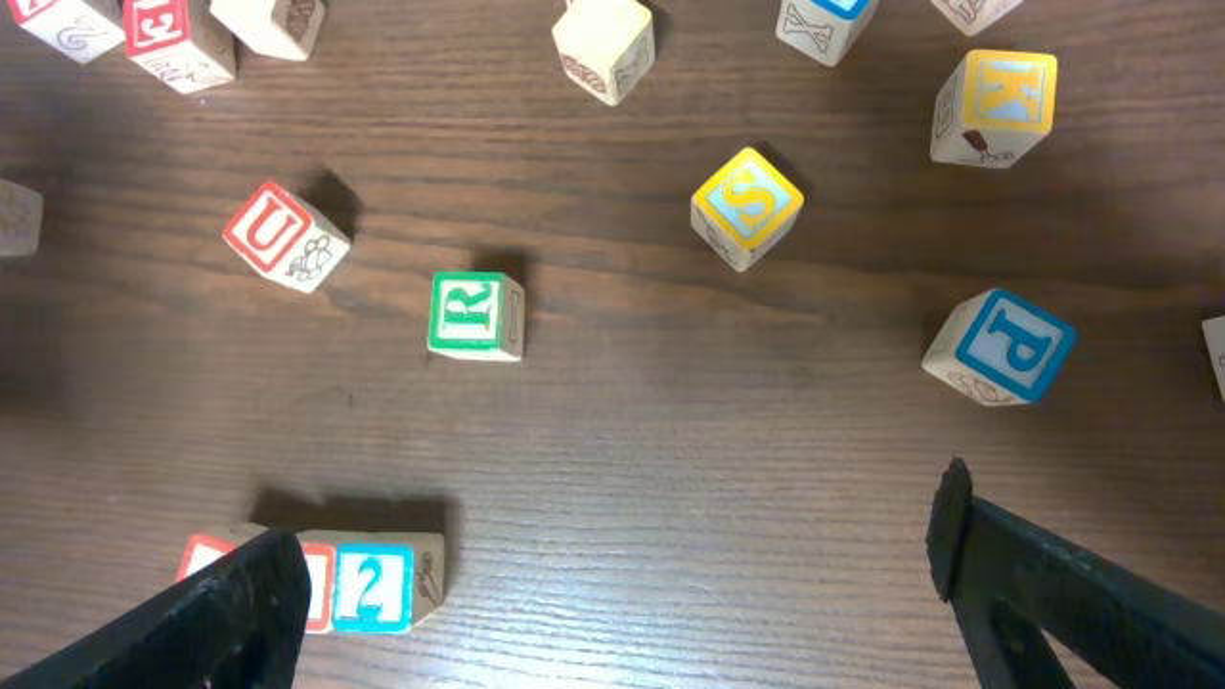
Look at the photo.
1. Drawing a vertical divider line midway between the yellow block near [747, 198] and the cube near [479, 303], which side of it is the yellow block near [747, 198] on, right or left?
A: right
B: left
A: right
2. Were the cube near [479, 303] swapped with the yellow block near [747, 198], would the cube near [479, 303] move toward the right side of the frame?
A: yes
B: no
A: yes
